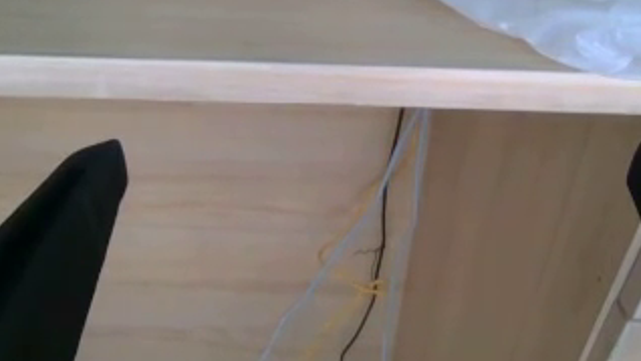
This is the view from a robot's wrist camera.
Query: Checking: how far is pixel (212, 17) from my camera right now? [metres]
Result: 0.276 m, roughly.
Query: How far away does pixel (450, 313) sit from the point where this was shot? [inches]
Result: 26.1 in, roughly.
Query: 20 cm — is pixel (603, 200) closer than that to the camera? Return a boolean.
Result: False
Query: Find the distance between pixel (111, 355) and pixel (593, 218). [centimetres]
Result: ~86.0 cm
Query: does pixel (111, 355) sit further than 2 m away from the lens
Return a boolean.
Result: False
